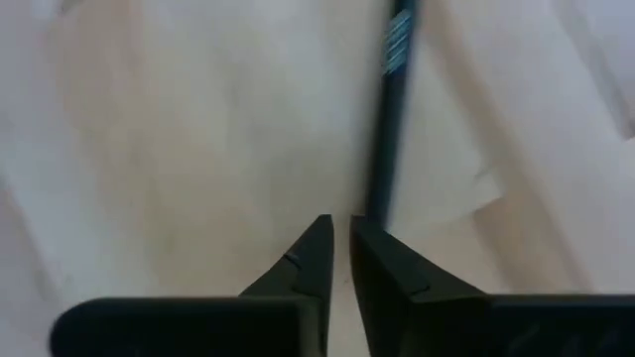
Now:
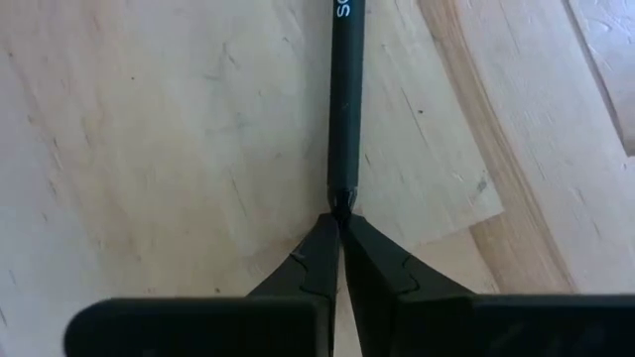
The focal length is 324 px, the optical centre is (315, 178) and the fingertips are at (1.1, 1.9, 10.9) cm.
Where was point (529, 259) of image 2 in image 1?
[531, 240]
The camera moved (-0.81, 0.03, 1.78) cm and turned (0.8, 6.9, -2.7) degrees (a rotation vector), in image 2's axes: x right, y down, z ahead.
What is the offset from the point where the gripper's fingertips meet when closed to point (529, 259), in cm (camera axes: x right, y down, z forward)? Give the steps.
In image 1: (531, 240)
Lens distortion: small
With the camera's turn undone = (531, 240) rotated by (-0.8, -6.9, 2.7) degrees = (476, 249)
Shift in x = 476 - 529 = -53 px
Pixels from centre = 476 - 315 = 161 px
Depth = (focal length * move right - pixels from centre * move ahead) / shift = (324 * (-0.81) - 161 * 1.78) / (-53) = (-262.44 - 286.58) / (-53) = -549.02 / (-53) = 10.4 cm
Right of the camera = (x - centre x) * depth / focal length = (529 - 315) * 10.4 / 324 = 6.9 cm
Down from the camera = (y - centre y) * depth / focal length = (259 - 178) * 10.4 / 324 = 2.6 cm
Offset = (right, down, depth) - fingertips = (6.9, 2.6, 10.4) - (1.1, 1.9, 10.9) = (5.8, 0.7, -0.5) cm
If I closed now, would that point be between the fingertips? no
